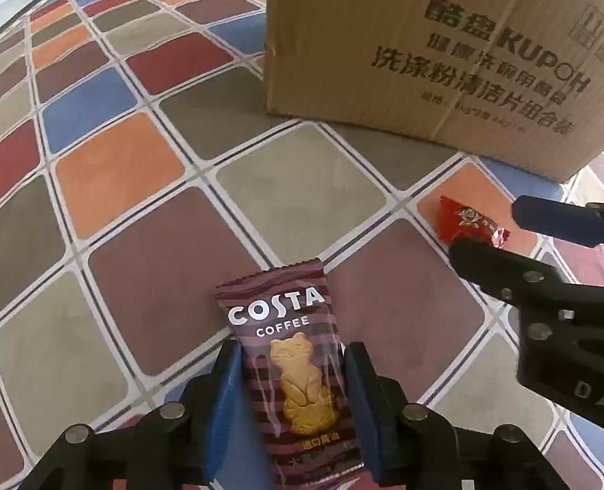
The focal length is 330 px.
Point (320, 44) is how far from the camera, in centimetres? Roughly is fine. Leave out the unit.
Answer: 13
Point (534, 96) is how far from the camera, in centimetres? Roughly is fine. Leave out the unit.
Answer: 13
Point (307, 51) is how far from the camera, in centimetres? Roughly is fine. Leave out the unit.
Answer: 14
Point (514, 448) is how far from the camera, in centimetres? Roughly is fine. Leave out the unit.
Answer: 6
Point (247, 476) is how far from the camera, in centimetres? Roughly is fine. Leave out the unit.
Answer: 10
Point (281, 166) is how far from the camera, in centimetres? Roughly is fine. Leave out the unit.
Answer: 17
